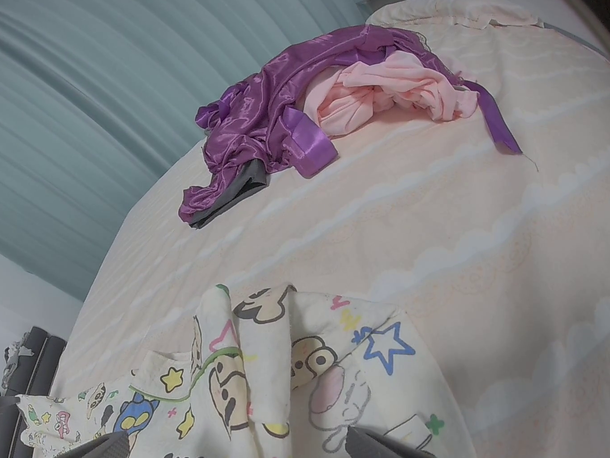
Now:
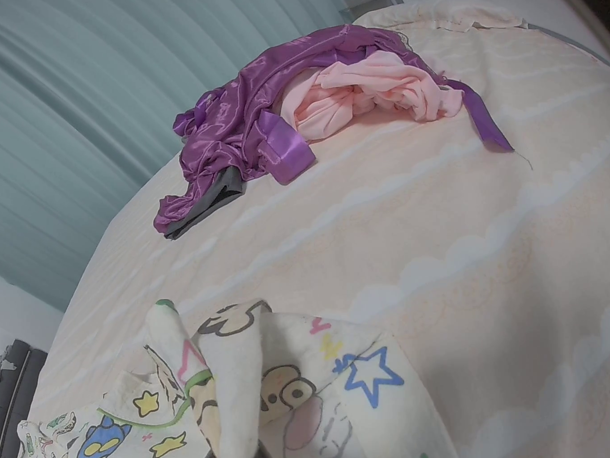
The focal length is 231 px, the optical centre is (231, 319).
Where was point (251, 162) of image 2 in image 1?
[274, 156]
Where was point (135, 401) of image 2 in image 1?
[162, 378]
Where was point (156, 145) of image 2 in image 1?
[174, 136]
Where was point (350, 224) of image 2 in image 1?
[370, 217]
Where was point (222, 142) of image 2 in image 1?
[247, 135]
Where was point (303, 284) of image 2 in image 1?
[327, 269]
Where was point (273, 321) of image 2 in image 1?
[297, 299]
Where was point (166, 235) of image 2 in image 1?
[191, 225]
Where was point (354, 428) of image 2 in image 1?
[372, 392]
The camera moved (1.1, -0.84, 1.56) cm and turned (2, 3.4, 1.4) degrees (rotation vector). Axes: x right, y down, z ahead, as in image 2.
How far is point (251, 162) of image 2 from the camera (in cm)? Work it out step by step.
Same point in image 1: (274, 156)
Lens distortion: too large to triangulate
Estimated depth ≈ 25.6 cm
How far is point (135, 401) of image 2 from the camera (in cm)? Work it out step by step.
Same point in image 1: (162, 378)
Lens distortion: too large to triangulate
Estimated depth ≈ 16.6 cm
